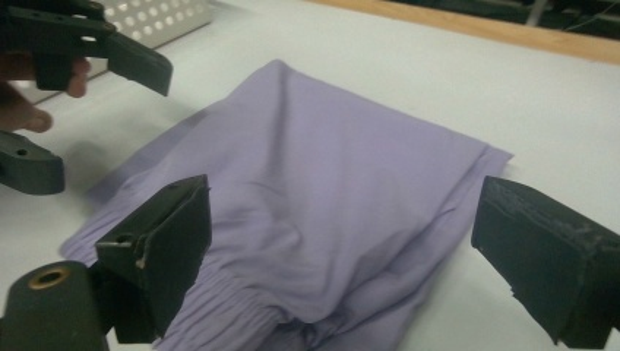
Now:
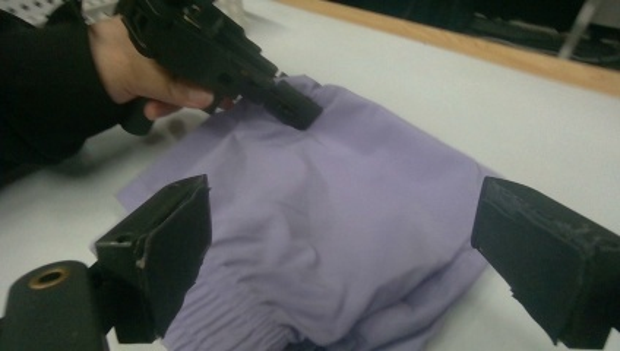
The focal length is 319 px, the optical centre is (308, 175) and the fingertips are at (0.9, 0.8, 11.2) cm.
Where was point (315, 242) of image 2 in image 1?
[297, 222]
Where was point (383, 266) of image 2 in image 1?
[366, 237]
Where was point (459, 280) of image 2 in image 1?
[442, 242]
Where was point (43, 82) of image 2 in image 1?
out of view
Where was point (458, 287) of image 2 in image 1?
[441, 249]
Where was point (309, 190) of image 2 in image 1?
[284, 170]
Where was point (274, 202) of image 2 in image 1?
[251, 185]
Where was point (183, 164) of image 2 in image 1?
[151, 156]
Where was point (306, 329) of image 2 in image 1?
[294, 309]
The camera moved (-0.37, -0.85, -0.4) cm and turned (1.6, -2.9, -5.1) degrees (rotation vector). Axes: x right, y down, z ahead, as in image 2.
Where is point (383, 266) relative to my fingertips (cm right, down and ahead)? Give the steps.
Same point in image 1: (366, 237)
Lens distortion: small, but the parallax is too slight for a reliable depth
Depth by eye ≈ 16.5 cm
Right of the camera = (x - centre x) · depth / focal length = (383 - 308) · 16.5 / 319 = 3.9 cm
Down from the camera = (y - centre y) · depth / focal length = (266 - 175) · 16.5 / 319 = 4.7 cm
From the fingertips = (right, down, depth) - fingertips = (3.9, 4.7, 16.5) - (0.9, 0.8, 11.2) = (3.0, 3.9, 5.3) cm
Would closing now pinch that exact spot? no
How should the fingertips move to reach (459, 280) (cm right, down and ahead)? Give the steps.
Same point in image 1: (442, 242)
Lens distortion: small
With the camera's turn undone = (442, 242) rotated by (-1.6, 2.9, 5.1) degrees = (455, 266)
Disparity in y = 266 - 280 = -14 px
Pixels from centre = 266 - 175 = 91 px
Depth = (focal length · move down - pixels from centre · move ahead) / disparity = (319 · (-0.85) - 91 · (-0.4)) / (-14) = (-271.15 - (-36.4)) / (-14) = -234.75 / (-14) = 16.8 cm
Right of the camera = (x - centre x) · depth / focal length = (459 - 308) · 16.8 / 319 = 8.0 cm
Down from the camera = (y - centre y) · depth / focal length = (280 - 175) · 16.8 / 319 = 5.5 cm
From the fingertips = (right, down, depth) - fingertips = (8.0, 5.5, 16.8) - (0.9, 0.8, 11.2) = (7.1, 4.7, 5.6) cm
Would closing now pinch that exact spot? no
